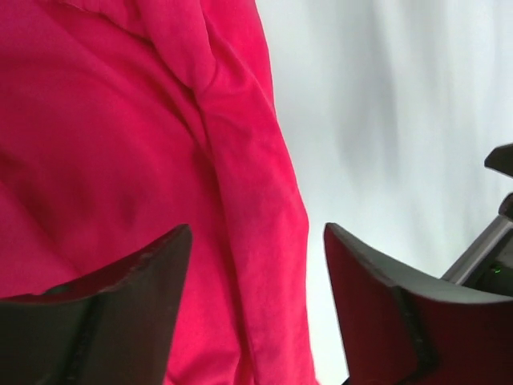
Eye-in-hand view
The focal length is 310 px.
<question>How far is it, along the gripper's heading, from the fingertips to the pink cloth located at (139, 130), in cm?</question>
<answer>about 3.4cm</answer>
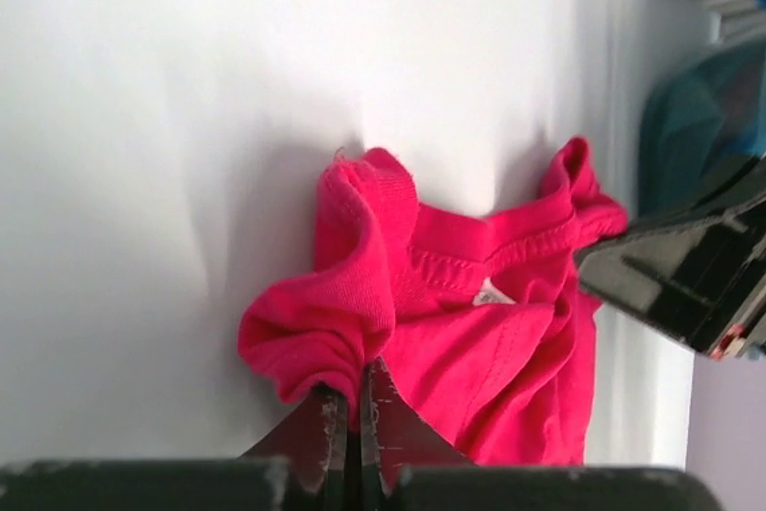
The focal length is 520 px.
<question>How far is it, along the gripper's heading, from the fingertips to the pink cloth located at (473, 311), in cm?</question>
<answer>about 3.9cm</answer>
